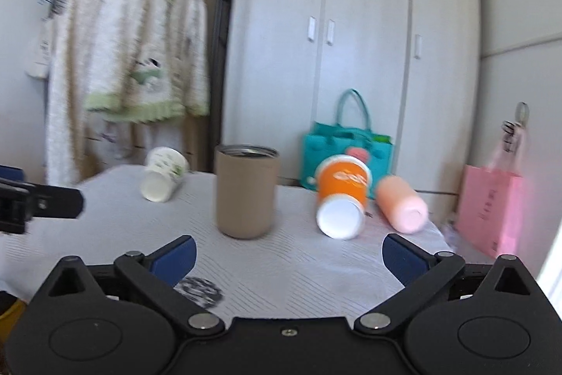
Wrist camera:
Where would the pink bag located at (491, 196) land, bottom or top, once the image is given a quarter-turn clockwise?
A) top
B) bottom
B) bottom
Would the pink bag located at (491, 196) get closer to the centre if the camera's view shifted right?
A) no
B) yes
B) yes
